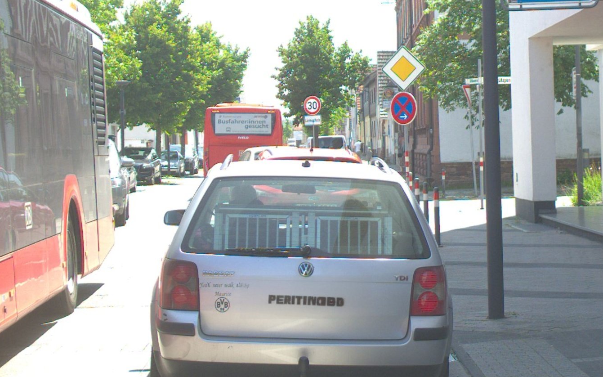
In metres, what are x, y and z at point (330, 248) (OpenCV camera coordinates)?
(0.16, 0.32, 8.30)

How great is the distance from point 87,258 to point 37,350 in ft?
9.64

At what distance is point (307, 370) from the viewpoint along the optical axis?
7939 mm

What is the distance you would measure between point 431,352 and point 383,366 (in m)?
0.26

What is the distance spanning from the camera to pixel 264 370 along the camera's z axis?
314 inches

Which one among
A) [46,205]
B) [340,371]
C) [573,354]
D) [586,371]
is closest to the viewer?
[340,371]

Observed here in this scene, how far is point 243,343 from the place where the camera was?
317 inches

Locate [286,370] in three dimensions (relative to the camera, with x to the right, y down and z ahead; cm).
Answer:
(-8, 93, 795)

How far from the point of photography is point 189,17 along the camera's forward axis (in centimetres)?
7489

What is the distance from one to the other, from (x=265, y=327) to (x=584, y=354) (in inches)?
144

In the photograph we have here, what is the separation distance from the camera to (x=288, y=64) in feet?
164

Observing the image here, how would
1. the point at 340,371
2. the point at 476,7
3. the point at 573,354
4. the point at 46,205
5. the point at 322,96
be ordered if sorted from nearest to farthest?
1. the point at 340,371
2. the point at 573,354
3. the point at 46,205
4. the point at 476,7
5. the point at 322,96

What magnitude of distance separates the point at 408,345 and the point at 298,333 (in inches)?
22.9

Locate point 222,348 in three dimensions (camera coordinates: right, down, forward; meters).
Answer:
(-0.41, 0.83, 8.08)

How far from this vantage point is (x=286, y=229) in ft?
28.3

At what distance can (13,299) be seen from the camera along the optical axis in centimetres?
1065

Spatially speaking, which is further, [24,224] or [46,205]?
[46,205]

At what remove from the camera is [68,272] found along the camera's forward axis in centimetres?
1317

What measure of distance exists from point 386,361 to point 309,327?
17.2 inches

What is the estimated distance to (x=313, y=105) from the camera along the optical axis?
49.6 metres

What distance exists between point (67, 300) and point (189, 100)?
61.8 meters

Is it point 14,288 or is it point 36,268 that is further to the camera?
point 36,268

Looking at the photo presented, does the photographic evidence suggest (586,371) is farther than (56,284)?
No
